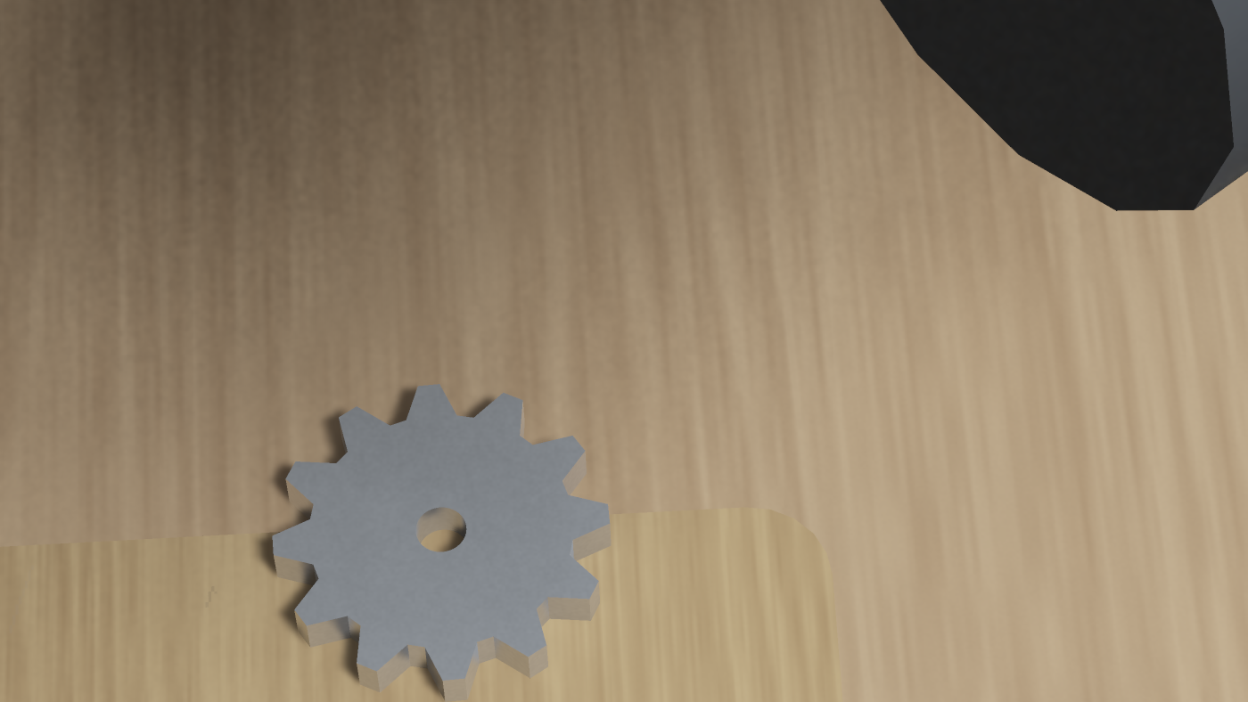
Q1. i need the depth for the point at (915, 61)
(a) 0.402 meters (b) 0.760 meters
A1. b

Q2. i need the depth for the point at (908, 32)
(a) 0.206 meters (b) 0.901 meters (c) 0.099 meters (d) 0.431 meters
A2. d

Q3. i need the depth for the gear located at (457, 585)
(a) 0.704 meters (b) 0.385 meters
A3. a

Q4. i need the depth for the point at (319, 505)
(a) 0.712 meters (b) 0.347 meters (c) 0.169 meters (d) 1.459 meters
A4. a

Q5. i need the depth for the point at (578, 529)
(a) 1.016 meters (b) 0.709 meters
A5. b

Q6. i need the depth for the point at (481, 501)
(a) 0.711 meters (b) 0.436 meters (c) 0.267 meters (d) 1.160 meters
A6. a

Q7. Please tell me the depth of the point at (1050, 427) as seen from the camera.
(a) 0.724 meters (b) 1.207 meters (c) 0.435 meters (d) 0.261 meters
A7. a

Q8. Estimate the distance that separates the point at (915, 61) and the gear located at (457, 585).
(a) 0.123 meters (b) 0.026 meters (c) 0.057 meters
A8. a

